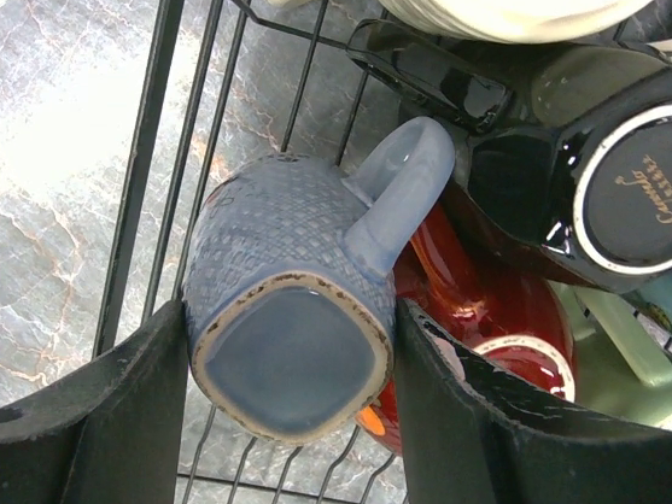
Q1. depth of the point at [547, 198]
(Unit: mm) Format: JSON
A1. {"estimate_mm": 144}

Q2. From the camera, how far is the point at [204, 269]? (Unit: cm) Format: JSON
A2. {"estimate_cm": 12.6}

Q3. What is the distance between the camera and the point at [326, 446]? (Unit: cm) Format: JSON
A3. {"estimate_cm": 31.8}

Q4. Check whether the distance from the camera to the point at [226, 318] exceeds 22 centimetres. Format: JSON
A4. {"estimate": false}

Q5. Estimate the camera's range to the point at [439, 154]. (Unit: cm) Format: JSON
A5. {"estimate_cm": 13.9}

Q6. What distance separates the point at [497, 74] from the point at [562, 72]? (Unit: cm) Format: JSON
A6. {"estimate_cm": 1.9}

